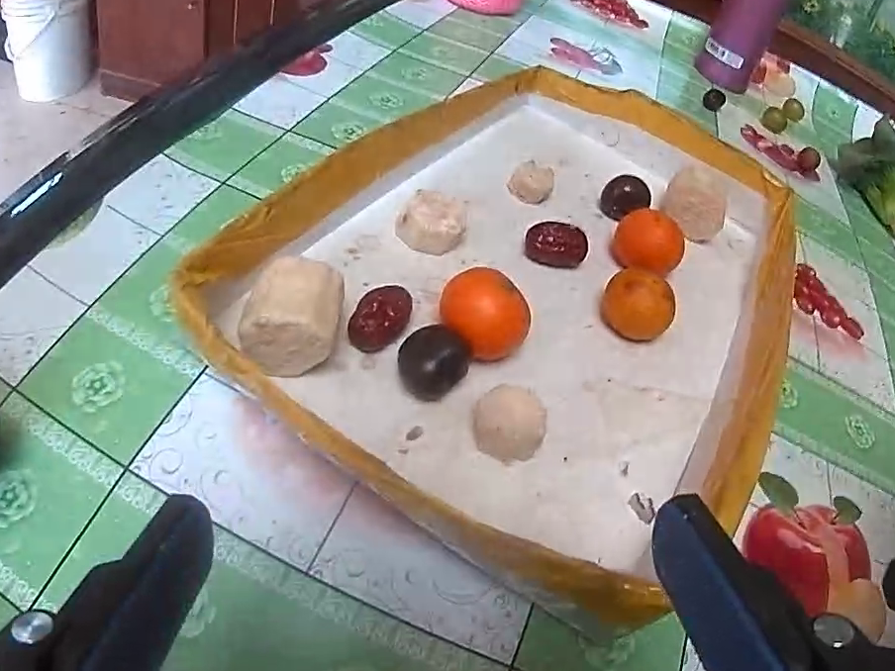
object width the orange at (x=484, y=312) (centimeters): 3.6
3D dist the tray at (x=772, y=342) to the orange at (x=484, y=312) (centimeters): 11.8
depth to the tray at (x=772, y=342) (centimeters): 21.5
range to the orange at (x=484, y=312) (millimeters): 218
